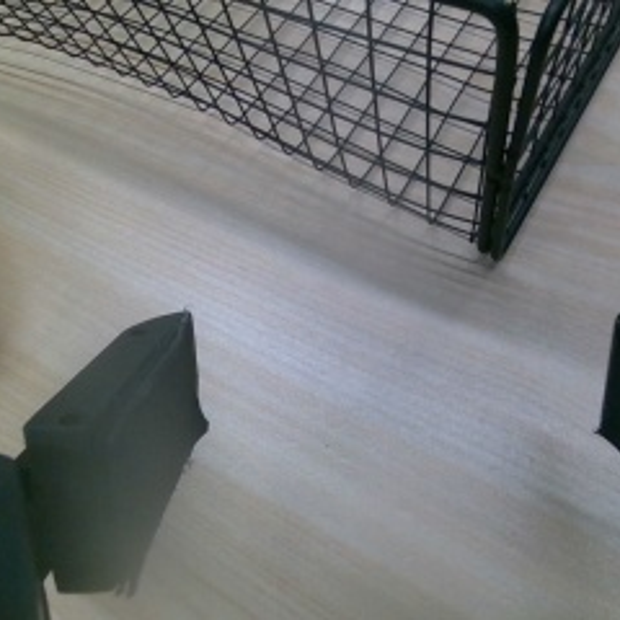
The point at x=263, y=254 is 0.0 inches above the table.
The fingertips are 1.4 inches off the table.
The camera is 5.5 inches above the table.
